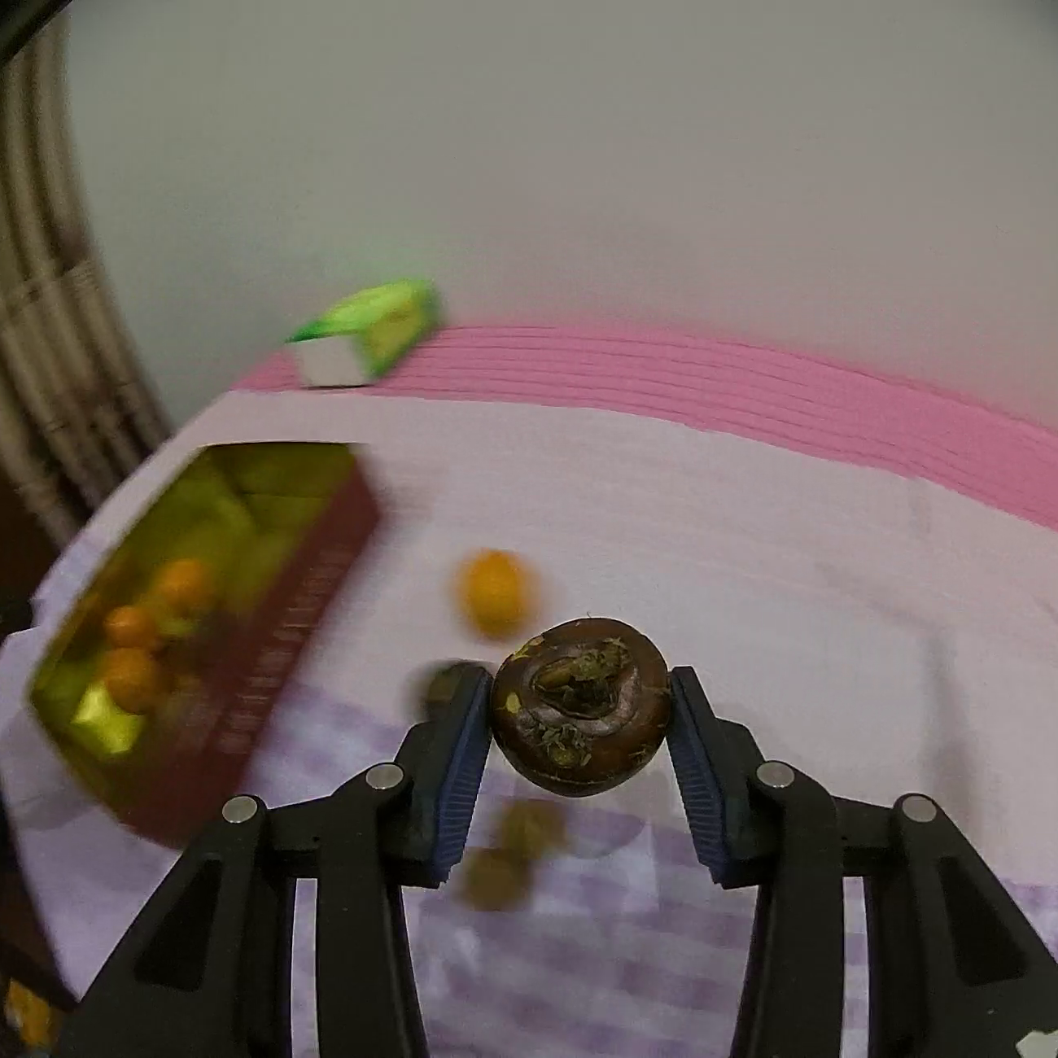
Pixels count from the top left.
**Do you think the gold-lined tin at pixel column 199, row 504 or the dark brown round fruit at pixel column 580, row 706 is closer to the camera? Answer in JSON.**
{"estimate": "dark brown round fruit"}

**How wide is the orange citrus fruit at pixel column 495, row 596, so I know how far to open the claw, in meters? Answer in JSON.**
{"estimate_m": 0.04}

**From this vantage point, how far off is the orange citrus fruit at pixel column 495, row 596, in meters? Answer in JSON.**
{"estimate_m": 0.21}

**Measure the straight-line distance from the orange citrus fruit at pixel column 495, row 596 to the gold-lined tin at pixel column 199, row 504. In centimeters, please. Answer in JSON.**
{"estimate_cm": 27}

